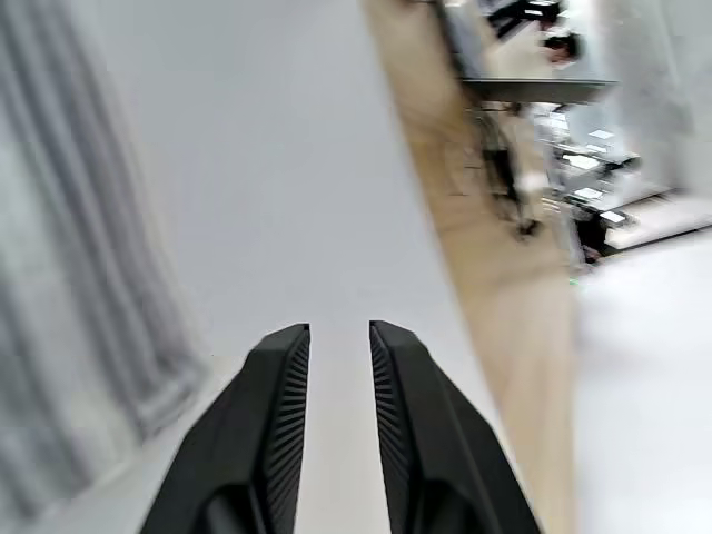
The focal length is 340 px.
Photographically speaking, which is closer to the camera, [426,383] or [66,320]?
[426,383]

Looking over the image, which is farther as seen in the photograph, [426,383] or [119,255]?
[119,255]

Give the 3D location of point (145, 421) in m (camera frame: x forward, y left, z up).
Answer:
(0.111, 0.069, -0.043)

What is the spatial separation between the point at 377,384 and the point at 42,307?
0.318 feet

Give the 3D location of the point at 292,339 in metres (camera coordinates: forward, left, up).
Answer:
(0.085, 0.016, -0.012)

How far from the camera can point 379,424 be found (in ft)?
0.255

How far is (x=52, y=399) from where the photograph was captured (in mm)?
94

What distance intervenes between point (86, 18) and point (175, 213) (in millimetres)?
74

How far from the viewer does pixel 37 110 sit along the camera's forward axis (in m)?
0.103

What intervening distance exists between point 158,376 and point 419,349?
93 millimetres

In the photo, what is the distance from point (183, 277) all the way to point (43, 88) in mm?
72

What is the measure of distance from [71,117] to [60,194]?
28mm

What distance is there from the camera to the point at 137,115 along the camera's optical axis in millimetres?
127

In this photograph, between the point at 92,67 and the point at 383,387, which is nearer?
the point at 383,387

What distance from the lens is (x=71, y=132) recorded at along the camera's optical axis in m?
0.110

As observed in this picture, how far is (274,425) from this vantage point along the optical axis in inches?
2.44

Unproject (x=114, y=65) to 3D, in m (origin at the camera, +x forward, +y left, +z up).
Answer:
(0.122, 0.088, 0.083)

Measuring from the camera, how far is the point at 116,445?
0.343 ft

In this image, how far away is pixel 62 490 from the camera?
9.3cm

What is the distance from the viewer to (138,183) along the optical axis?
0.123m

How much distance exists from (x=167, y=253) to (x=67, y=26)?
3.31 inches
